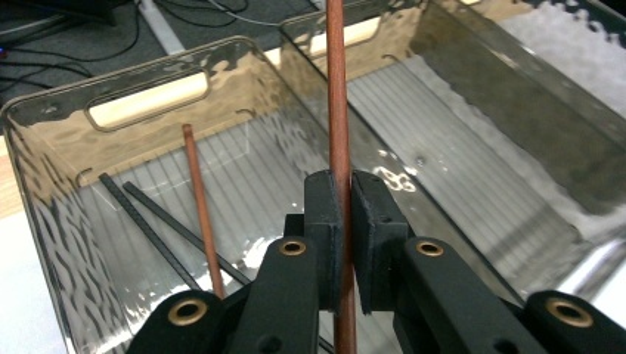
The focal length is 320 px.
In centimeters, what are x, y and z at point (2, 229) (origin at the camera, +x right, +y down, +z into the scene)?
(-20.9, 3.5, 21.5)

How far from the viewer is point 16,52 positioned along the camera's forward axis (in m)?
1.17

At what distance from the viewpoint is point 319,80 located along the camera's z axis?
0.730 ft

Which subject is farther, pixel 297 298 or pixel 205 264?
pixel 205 264

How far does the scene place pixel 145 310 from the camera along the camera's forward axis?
0.655 ft

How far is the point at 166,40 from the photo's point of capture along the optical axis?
4.173ft

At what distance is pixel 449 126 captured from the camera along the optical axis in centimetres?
31.3

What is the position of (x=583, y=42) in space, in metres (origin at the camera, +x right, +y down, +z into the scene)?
(0.303, -0.151, 0.356)

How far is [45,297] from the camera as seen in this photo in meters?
0.20

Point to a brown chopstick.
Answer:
(338, 95)

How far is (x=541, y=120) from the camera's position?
274 millimetres

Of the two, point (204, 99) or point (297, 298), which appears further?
point (204, 99)

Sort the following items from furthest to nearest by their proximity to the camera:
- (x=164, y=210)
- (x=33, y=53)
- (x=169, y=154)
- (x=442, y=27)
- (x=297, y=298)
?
(x=33, y=53) > (x=442, y=27) > (x=169, y=154) > (x=164, y=210) > (x=297, y=298)

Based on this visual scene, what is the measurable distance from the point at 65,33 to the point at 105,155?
1.41 metres

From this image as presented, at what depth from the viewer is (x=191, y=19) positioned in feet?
4.43

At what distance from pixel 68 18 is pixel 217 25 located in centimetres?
58.1

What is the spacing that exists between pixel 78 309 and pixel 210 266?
0.257 ft

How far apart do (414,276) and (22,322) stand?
9.45 inches
